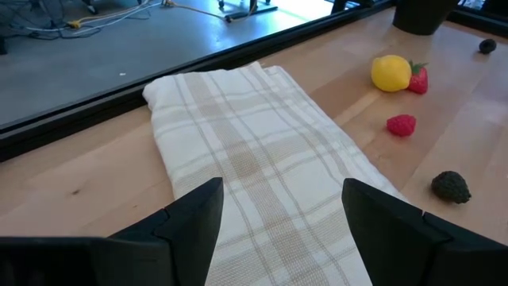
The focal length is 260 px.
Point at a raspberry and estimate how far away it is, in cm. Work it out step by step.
Location: (401, 124)
Opposite edges: (401, 114), (401, 136)
Apparent size = 136 - 114 = 22 px
True size ~ 2.4 cm
Distance from the camera = focal length * true size / apparent size = 260 * 2.4 / 22 = 28.4 cm
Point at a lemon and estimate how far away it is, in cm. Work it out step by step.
Location: (390, 72)
Opposite edges: (390, 55), (390, 91)
Apparent size = 91 - 55 = 36 px
True size ~ 4.6 cm
Distance from the camera = focal length * true size / apparent size = 260 * 4.6 / 36 = 33.2 cm
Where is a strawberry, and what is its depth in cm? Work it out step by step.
Location: (418, 83)
Opposite edges: (417, 93), (419, 63)
Apparent size = sqrt((419 - 417)**2 + (93 - 63)**2) = 30 px
True size ~ 3.8 cm
Distance from the camera = focal length * true size / apparent size = 260 * 3.8 / 30 = 32.9 cm
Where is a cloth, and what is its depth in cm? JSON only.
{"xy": [244, 131], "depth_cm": 24.1}
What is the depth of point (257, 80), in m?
0.298
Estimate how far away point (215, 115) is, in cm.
25.6
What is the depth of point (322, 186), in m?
0.209
